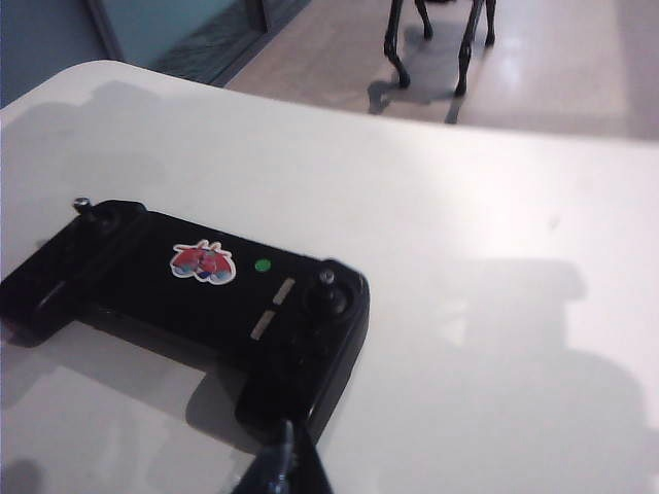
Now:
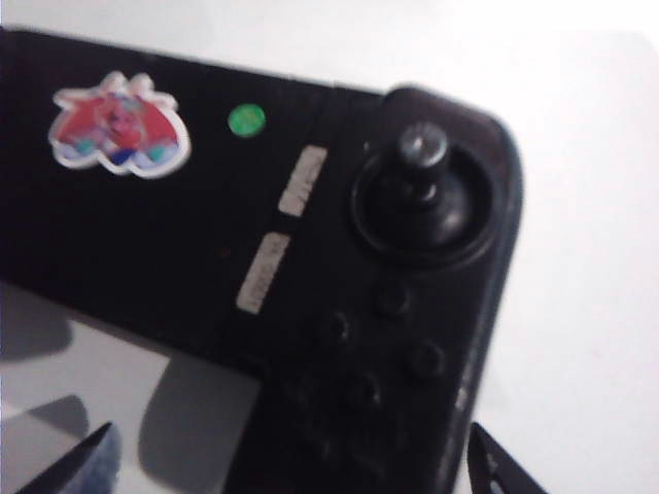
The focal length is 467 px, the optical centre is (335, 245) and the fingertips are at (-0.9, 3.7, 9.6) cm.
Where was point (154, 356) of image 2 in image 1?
[199, 372]
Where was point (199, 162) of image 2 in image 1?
[239, 280]
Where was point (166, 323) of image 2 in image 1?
[219, 340]
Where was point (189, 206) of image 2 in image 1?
[233, 297]
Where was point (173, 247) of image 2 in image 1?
[225, 312]
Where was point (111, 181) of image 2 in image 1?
[198, 285]
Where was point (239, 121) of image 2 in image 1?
[259, 265]
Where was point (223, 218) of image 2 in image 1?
[248, 303]
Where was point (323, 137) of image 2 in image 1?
[294, 274]
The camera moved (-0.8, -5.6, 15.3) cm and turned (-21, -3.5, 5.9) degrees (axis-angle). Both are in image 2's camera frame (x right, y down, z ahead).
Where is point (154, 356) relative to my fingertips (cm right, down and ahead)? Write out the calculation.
In image 1: (199, 372)
Lens distortion: small
Corrected for the turn = (199, 372) rotated by (21, 3.5, -5.9) degrees = (238, 209)
Parallax in y = 209 - 356 = -147 px
Pixels from centre = 209 - 245 = -36 px
Depth = (focal length * move down - pixels from centre * move ahead) / parallax = (467 * (-5.6) - (-36) * 15.3) / (-147) = (-2615.2 - (-550.8)) / (-147) = -2064.4 / (-147) = 14.0 cm
Right of the camera = (x - centre x) * depth / focal length = (154 - 335) * 14.0 / 467 = -5.4 cm
Down from the camera = (y - centre y) * depth / focal length = (356 - 245) * 14.0 / 467 = 3.3 cm
From the fingertips = (right, down, depth) - fingertips = (-5.4, 3.3, 14.0) - (-0.9, 3.7, 9.6) = (-4.5, -0.4, 4.4) cm
If I closed now, would that point be between the fingertips? no
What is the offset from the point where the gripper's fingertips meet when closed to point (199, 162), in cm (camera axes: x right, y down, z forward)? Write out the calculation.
In image 1: (239, 280)
Lens distortion: small
Corrected for the turn = (239, 280) rotated by (21, 3.5, -5.9) degrees = (261, 114)
Parallax in x = 261 - 199 = 62 px
Pixels from centre = 261 - 335 = -74 px
Depth = (focal length * move right - pixels from centre * move ahead) / parallax = (467 * (-0.8) - (-74) * 15.3) / 62 = (-373.6 - (-1132.2)) / 62 = 758.6 / 62 = 12.2 cm
Right of the camera = (x - centre x) * depth / focal length = (199 - 335) * 12.2 / 467 = -3.6 cm
Down from the camera = (y - centre y) * depth / focal length = (162 - 245) * 12.2 / 467 = -2.2 cm
From the fingertips = (right, down, depth) - fingertips = (-3.6, -2.2, 12.2) - (-0.9, 3.7, 9.6) = (-2.7, -5.9, 2.6) cm
If I closed now, would that point be between the fingertips? no
